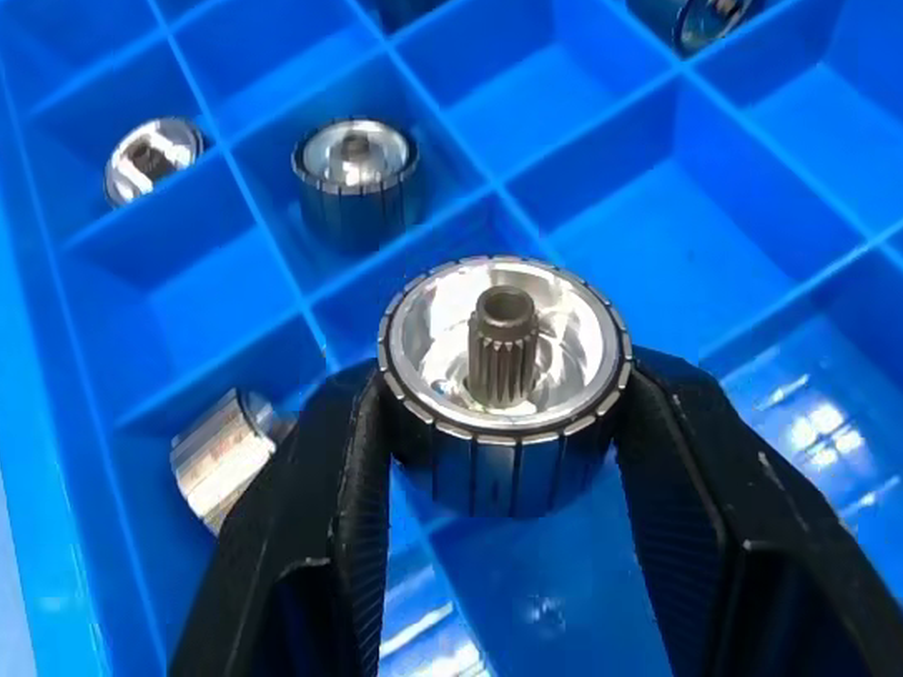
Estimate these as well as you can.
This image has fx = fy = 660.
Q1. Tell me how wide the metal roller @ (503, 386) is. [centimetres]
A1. around 3.3 cm

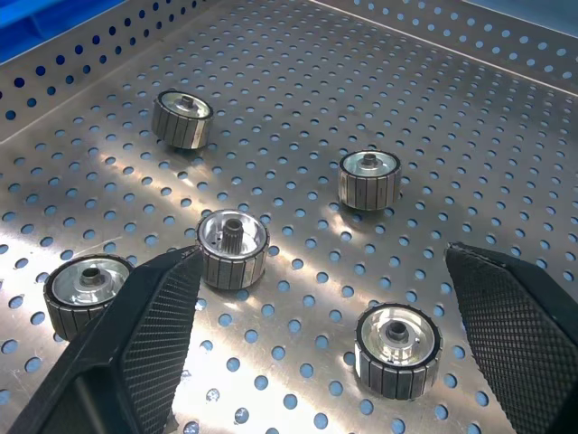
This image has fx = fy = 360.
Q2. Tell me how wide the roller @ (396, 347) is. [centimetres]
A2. around 3.7 cm

